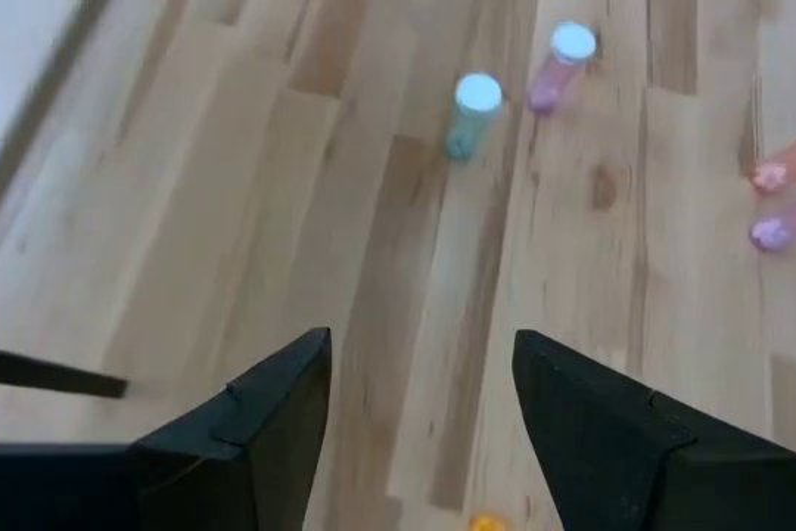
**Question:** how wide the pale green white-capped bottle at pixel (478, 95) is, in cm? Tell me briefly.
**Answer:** Just about 2.3 cm.

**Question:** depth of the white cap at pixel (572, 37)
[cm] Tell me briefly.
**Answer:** That's 29.2 cm.

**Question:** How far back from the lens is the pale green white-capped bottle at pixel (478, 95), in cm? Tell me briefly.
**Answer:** 27.6 cm from the camera.

